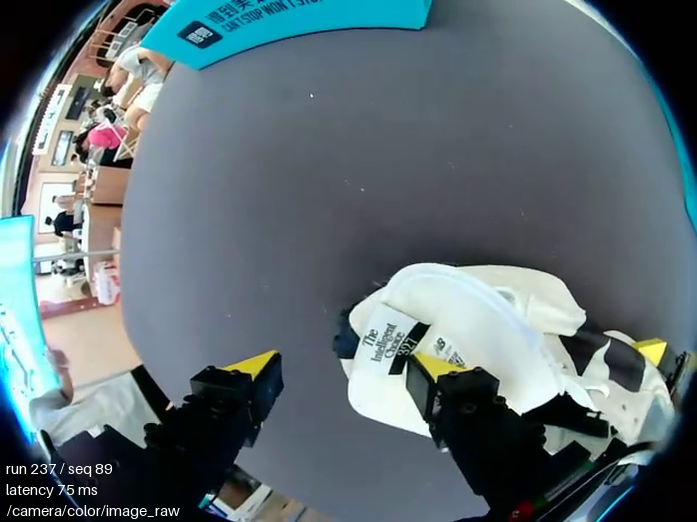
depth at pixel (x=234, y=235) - 19.4 cm.
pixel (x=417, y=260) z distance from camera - 14.2 cm.
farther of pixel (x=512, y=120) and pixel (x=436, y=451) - Pixel (x=436, y=451).
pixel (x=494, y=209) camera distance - 12.1 cm.
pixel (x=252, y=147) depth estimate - 18.0 cm.
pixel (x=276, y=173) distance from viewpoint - 17.3 cm.
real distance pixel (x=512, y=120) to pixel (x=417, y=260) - 12.8 cm.
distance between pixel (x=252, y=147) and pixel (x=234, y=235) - 8.4 cm.
